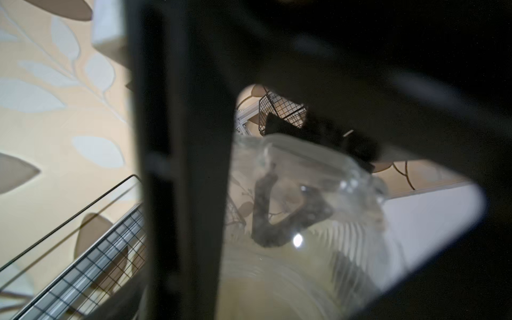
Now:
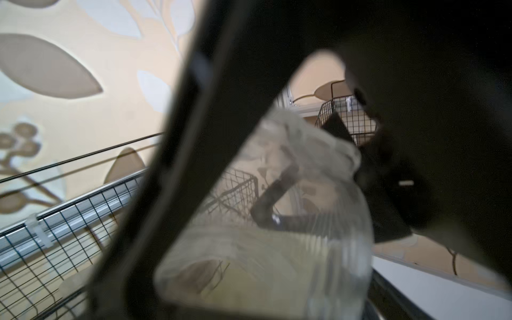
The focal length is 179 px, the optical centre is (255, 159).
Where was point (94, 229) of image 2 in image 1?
[79, 307]
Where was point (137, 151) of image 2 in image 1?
[99, 213]
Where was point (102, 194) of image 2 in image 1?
[76, 268]
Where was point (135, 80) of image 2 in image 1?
[72, 148]
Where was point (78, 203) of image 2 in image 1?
[52, 288]
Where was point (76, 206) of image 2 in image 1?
[50, 292]
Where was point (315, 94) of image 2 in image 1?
[252, 95]
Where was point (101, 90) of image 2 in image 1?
[38, 171]
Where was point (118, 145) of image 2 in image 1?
[75, 215]
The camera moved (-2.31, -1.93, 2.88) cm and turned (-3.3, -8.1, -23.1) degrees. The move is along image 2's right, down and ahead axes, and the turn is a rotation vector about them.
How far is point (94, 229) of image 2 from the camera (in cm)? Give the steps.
Same point in image 1: (79, 307)
Lens distortion: small, but non-square pixels can throw off triangulation
Estimated depth ~ 23.9 cm
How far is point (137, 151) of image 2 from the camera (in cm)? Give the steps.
Same point in image 1: (99, 213)
Lens distortion: small
Without the rotation = (99, 213) rotated by (3.3, 8.1, 23.1) degrees = (134, 144)
Disparity in y = 144 - 151 = -7 px, too small to triangulate
Estimated depth ~ 27.6 cm
